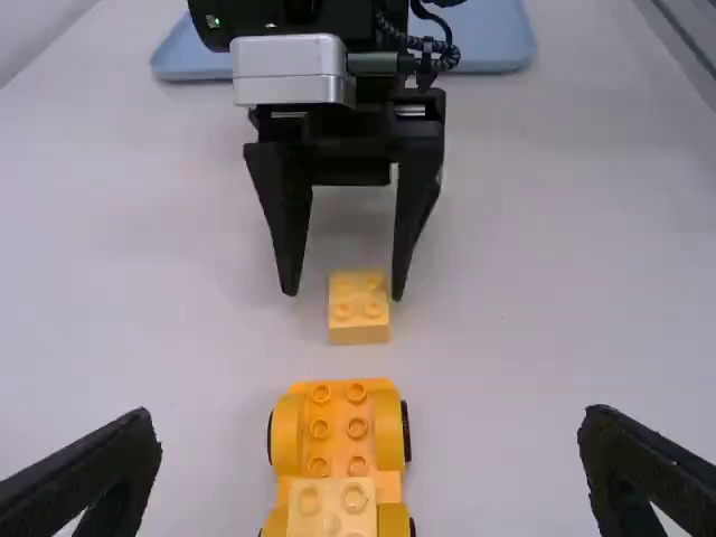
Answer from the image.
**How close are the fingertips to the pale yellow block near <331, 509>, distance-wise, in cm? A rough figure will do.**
Distance is 8 cm.

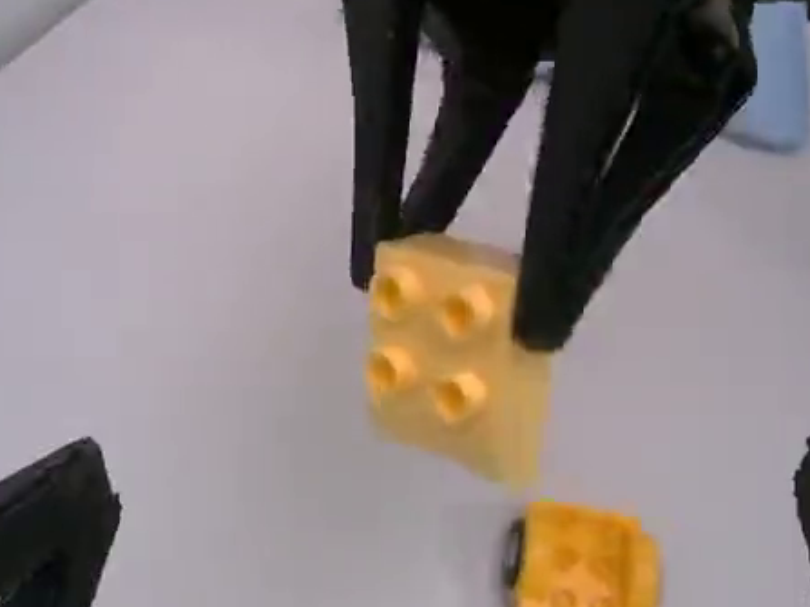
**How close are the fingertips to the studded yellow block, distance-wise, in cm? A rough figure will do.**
Distance is 4 cm.

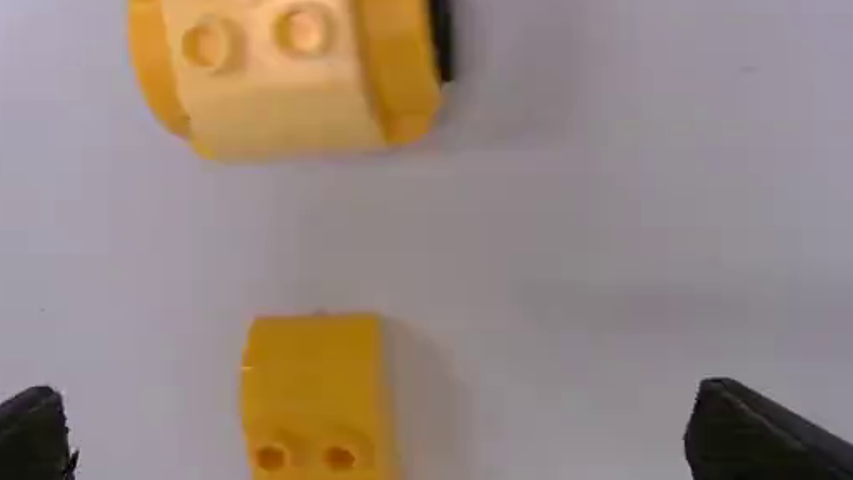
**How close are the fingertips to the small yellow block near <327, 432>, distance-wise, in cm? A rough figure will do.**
Distance is 6 cm.

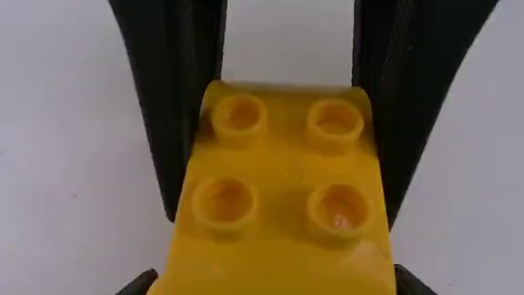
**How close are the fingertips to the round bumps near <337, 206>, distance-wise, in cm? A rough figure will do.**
Distance is 5 cm.

